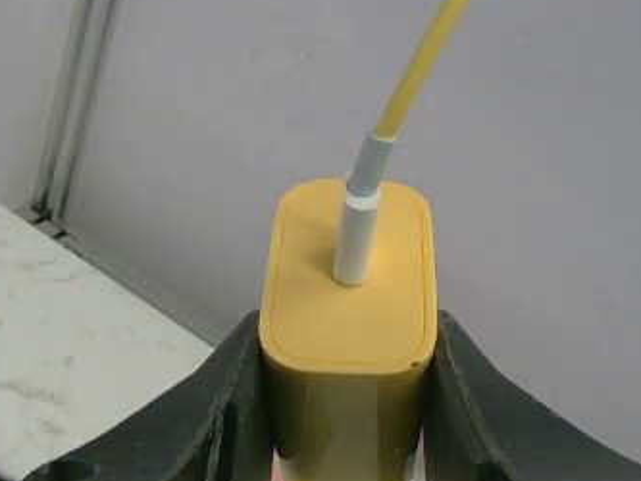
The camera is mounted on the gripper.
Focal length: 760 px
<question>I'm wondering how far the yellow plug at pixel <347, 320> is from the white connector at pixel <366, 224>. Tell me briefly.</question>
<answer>Close to 1.6 cm.</answer>
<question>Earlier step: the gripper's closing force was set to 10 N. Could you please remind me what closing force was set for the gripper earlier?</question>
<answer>The gripper's closing force was set to 10 N.</answer>
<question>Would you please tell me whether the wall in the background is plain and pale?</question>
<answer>Yes, the background wall is plain and pale.</answer>
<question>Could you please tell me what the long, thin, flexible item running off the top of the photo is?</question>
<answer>A yellow cable.</answer>
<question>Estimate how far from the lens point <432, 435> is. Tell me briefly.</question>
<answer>About 13.0 cm from the camera.</answer>
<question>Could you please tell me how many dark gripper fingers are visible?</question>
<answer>There are two dark gripper fingers visible.</answer>
